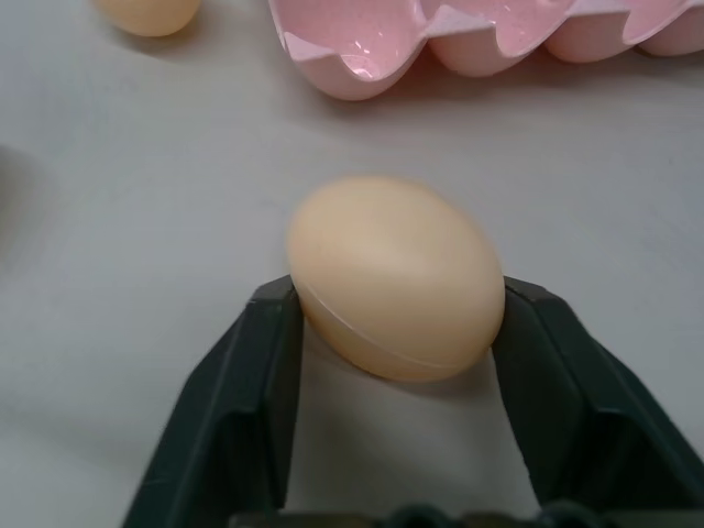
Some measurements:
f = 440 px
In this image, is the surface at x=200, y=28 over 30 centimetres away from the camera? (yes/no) No.
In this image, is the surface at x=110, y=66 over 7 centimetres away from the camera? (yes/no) Yes.
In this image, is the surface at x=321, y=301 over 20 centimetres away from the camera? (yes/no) No.
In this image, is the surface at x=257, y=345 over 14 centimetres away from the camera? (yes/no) No.
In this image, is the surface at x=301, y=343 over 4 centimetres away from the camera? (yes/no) Yes.
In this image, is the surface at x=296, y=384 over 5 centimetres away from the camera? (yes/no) Yes.
